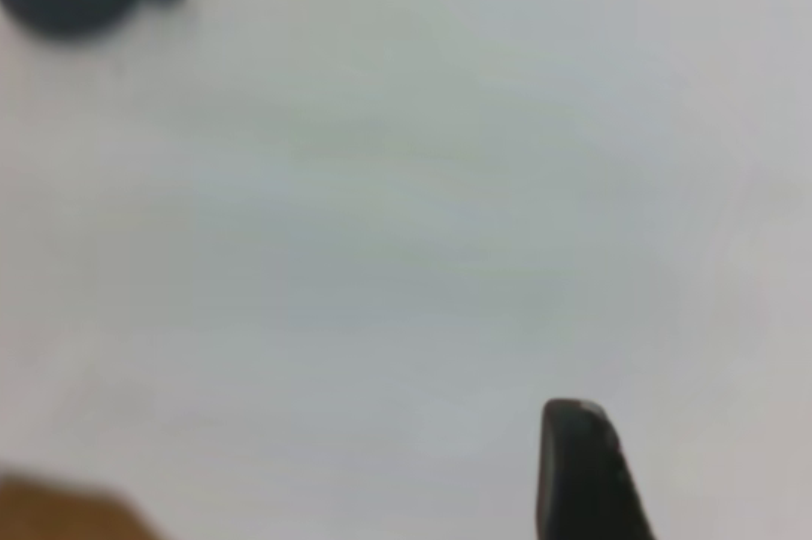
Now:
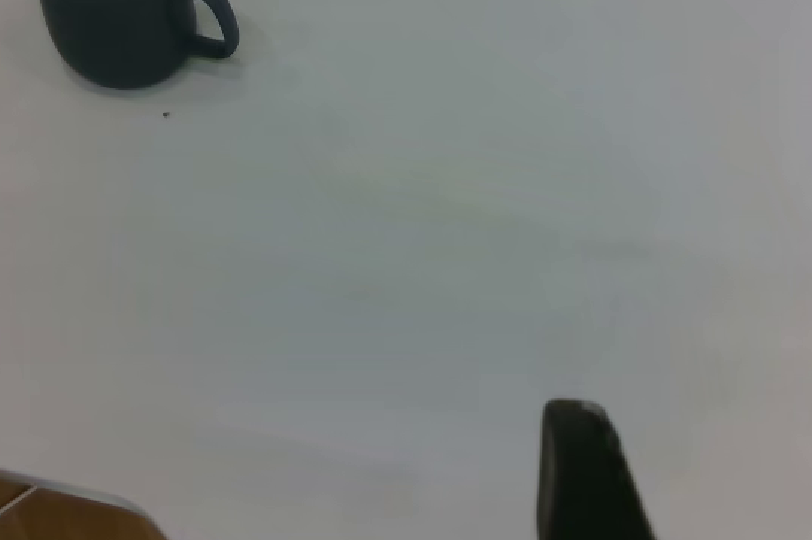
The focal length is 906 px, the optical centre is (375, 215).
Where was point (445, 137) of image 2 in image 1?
[407, 76]
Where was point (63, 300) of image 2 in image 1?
[19, 264]
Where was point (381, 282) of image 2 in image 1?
[347, 230]
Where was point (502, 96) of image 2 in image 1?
[464, 30]
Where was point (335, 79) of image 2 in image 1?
[290, 19]
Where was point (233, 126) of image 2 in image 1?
[186, 73]
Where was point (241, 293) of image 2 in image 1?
[203, 248]
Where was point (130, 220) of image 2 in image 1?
[84, 177]
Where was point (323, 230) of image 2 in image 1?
[285, 179]
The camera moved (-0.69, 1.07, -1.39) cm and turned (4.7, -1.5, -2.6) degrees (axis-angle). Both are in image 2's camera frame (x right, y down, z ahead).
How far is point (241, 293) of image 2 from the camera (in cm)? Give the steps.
Same point in image 1: (203, 248)
Lens distortion: small
Corrected for the turn = (203, 248) rotated by (-4.7, 1.5, 2.6) degrees = (223, 315)
Disparity in y = 315 - 293 = 22 px
Pixels from centre = 315 - 215 = 100 px
Depth = (focal length * move down - pixels from centre * move ahead) / disparity = (906 * 1.07 - 100 * (-1.39)) / 22 = (969.42 - (-139)) / 22 = 1108.42 / 22 = 50.4 cm
